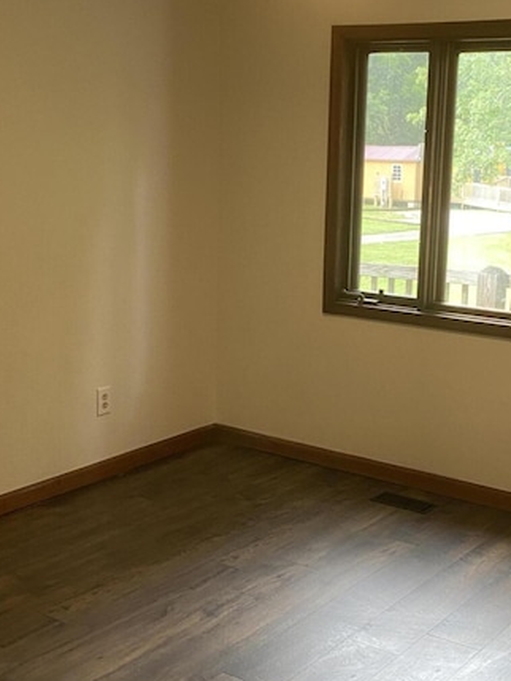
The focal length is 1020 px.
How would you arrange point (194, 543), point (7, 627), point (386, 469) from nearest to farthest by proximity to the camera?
point (7, 627) < point (194, 543) < point (386, 469)

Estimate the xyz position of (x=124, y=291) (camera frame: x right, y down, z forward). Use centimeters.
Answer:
(-59, -22, 467)

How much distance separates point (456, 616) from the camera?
3.34 m

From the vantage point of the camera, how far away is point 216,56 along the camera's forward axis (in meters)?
4.95

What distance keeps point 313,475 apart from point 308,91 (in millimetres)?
1780

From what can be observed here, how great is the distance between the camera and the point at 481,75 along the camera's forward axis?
4.24 meters

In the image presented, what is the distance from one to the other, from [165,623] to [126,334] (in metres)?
1.74

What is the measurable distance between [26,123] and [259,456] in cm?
193

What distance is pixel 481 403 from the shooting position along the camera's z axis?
4.36 m

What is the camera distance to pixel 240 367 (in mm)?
5179

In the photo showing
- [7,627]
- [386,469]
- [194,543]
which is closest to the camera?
[7,627]

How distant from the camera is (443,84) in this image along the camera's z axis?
4.34 metres

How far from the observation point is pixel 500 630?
3.24 meters

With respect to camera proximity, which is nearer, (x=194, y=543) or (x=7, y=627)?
(x=7, y=627)

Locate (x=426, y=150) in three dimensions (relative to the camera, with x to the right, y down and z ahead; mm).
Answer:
(751, -838, 4433)

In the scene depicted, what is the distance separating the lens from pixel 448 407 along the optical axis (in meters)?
4.46

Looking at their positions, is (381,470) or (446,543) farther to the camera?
(381,470)

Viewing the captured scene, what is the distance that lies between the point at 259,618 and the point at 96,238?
1.92 metres

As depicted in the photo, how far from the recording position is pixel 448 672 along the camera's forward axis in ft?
9.78

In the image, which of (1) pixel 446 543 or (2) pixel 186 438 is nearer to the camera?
(1) pixel 446 543

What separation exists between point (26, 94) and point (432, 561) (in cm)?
240

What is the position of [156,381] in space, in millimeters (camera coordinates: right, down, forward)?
(-470, 198, 4940)

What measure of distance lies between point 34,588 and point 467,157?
2463 mm
